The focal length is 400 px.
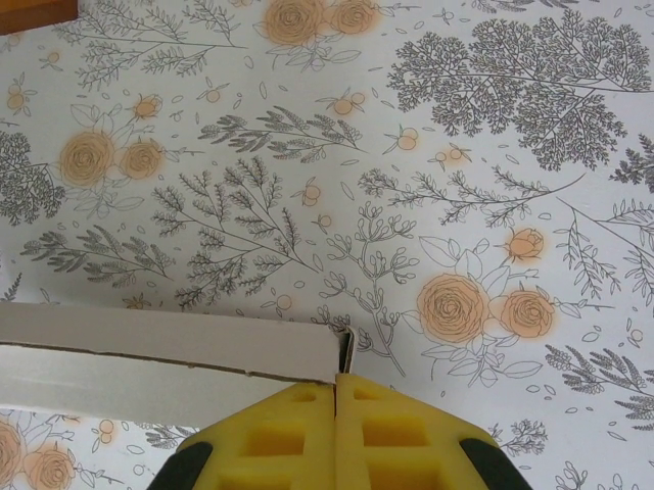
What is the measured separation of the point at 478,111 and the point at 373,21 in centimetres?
9.5

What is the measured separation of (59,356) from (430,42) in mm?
263

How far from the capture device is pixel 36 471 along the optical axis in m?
0.238

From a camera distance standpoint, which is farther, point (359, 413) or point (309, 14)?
point (309, 14)

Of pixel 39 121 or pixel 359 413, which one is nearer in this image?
pixel 359 413

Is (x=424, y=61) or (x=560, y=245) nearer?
(x=560, y=245)

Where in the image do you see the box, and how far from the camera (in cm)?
(153, 357), 10.2 cm

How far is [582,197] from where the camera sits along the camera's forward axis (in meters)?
0.230

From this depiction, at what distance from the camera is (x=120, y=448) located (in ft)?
0.769

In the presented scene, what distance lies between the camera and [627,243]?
22.2 centimetres

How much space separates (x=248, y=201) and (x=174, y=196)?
0.167ft

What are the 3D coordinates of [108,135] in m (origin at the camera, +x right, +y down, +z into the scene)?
(-0.154, -0.076, 0.275)

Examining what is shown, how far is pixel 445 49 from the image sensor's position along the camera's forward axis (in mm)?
257

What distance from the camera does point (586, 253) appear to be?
22.4 cm

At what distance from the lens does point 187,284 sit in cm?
24.8

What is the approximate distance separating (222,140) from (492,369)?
0.216 metres

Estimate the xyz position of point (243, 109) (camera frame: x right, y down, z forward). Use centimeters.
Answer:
(-5.8, -9.0, 26.6)

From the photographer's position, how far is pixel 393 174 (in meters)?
0.246
